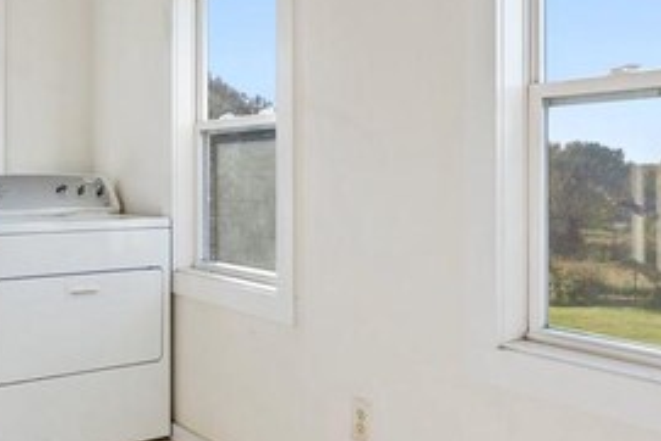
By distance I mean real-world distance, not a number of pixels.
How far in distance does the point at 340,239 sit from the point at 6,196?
5.43 ft

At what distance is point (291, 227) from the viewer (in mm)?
2408

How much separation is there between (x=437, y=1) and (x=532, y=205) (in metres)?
0.59

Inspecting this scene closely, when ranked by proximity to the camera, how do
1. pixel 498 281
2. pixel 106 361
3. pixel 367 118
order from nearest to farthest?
pixel 498 281 < pixel 367 118 < pixel 106 361

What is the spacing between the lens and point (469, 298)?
1849mm

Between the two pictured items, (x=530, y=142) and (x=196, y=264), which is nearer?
(x=530, y=142)

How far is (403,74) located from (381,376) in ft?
2.84

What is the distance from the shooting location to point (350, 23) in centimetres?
217

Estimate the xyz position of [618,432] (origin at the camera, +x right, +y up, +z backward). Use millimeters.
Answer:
(596, -442, -1591)

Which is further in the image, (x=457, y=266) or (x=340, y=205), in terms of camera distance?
(x=340, y=205)

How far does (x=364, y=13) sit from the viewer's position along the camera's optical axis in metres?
2.12

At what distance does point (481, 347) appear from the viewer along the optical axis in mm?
1826

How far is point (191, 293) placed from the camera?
2.95 m

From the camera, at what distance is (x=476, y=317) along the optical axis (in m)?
1.83

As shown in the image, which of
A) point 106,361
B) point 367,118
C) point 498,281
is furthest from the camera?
point 106,361

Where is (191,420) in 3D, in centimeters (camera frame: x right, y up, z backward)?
(-59, -82, -300)

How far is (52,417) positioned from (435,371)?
162cm

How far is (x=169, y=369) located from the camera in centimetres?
308

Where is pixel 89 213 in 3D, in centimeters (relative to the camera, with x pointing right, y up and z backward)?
(-112, 4, -325)

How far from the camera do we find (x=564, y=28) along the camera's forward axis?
1770 mm

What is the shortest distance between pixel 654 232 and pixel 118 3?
2713 mm

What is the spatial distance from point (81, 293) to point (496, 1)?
1.92 m

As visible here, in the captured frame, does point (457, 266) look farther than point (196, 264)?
No
